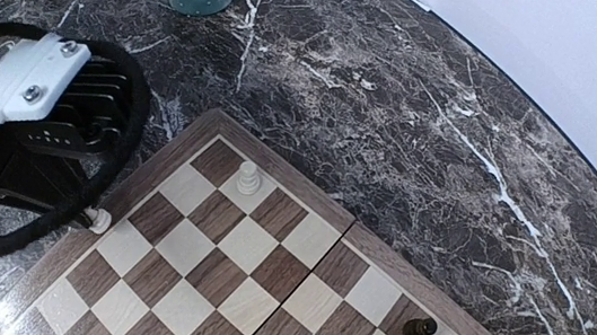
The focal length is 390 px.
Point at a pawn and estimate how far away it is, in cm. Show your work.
Location: (248, 178)
Edges: (249, 161), (249, 194)
Apparent size = 194 − 161 = 33 px
Physical size ≈ 2.5 cm
Distance = focal length × physical size ÷ apparent size = 390 × 2.5 ÷ 33 = 29.5 cm
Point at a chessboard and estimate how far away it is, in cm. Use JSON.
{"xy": [261, 291], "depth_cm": 24.5}
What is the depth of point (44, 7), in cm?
38.9
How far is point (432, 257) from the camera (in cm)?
29.1
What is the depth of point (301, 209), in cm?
27.1
